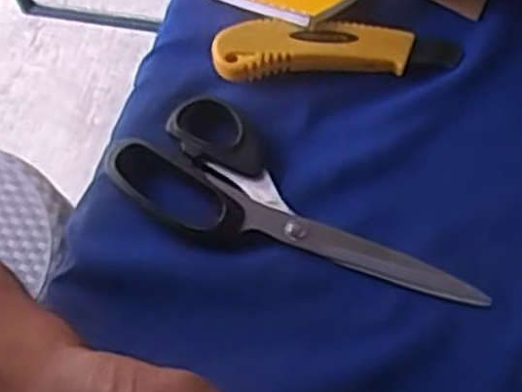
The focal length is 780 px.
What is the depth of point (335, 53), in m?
0.478
